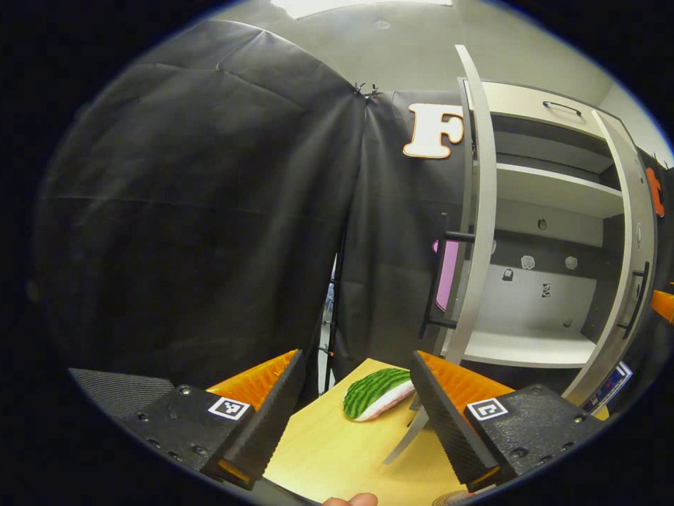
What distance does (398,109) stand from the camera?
771mm

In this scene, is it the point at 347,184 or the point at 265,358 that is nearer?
the point at 265,358

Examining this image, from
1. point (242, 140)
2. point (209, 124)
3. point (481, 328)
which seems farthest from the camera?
point (481, 328)

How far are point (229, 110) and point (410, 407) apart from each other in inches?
35.00

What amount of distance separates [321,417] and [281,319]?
33.7 cm

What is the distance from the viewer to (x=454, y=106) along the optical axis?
0.616 meters

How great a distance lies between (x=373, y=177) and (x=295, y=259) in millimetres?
473

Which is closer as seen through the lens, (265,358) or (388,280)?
(265,358)

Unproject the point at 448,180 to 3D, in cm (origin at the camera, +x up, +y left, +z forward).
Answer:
(28.1, -37.2, 65.6)

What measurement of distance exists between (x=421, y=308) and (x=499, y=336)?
31.9 centimetres

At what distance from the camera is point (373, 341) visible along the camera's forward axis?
2.687 feet

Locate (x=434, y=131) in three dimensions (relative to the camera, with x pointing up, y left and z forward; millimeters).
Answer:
(520, -350, 667)

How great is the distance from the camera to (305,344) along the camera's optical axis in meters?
0.691

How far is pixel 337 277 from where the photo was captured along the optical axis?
0.820 m

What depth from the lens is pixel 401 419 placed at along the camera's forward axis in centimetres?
43.7

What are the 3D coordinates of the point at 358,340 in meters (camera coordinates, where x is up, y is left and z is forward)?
(-0.392, -0.078, 0.822)

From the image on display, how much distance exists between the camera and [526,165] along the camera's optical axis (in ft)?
1.499

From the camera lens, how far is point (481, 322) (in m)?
0.539

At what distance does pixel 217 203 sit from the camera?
40.3 cm

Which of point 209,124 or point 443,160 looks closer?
point 209,124

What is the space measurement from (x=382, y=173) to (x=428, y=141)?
230 mm

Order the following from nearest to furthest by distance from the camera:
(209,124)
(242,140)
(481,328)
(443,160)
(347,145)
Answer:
(209,124) < (242,140) < (481,328) < (443,160) < (347,145)

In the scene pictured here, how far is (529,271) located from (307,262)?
658mm
